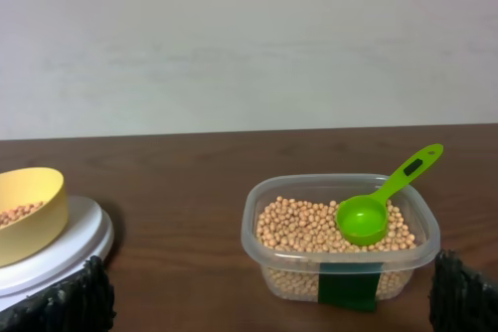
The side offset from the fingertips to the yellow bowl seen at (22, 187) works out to 26.8 cm left.
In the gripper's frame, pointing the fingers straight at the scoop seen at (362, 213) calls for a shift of 8.6 cm right and 7.8 cm down.
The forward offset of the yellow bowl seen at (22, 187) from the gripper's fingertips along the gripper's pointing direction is 24.0 cm.
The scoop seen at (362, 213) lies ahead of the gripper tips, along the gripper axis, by 17.9 cm.
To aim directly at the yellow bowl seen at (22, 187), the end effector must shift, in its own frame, down.
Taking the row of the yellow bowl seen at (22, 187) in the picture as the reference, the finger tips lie below it.
